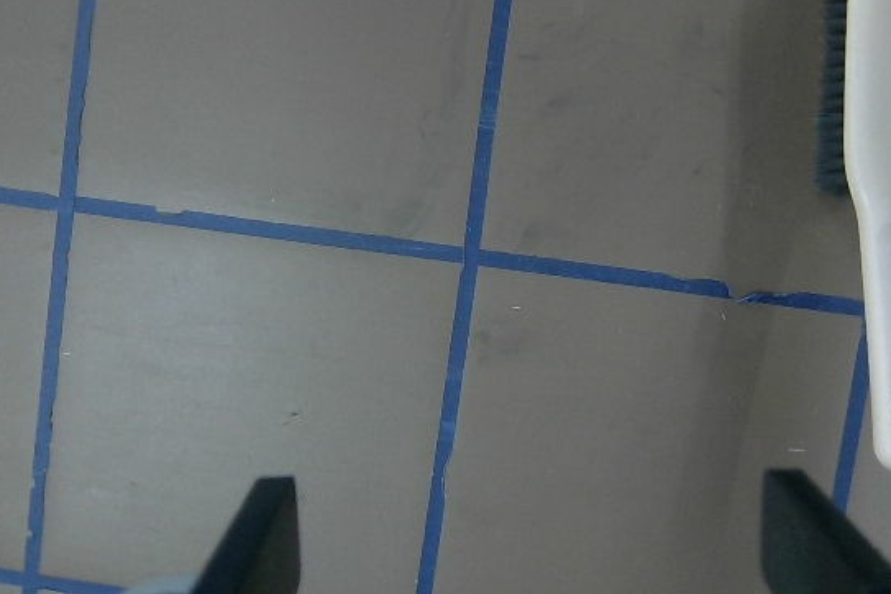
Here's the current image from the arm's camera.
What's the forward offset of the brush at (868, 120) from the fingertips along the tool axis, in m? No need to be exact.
0.23m.

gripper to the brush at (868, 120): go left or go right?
Right.

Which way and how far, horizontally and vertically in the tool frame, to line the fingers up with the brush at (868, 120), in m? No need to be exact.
0.19m right; 0.09m up.

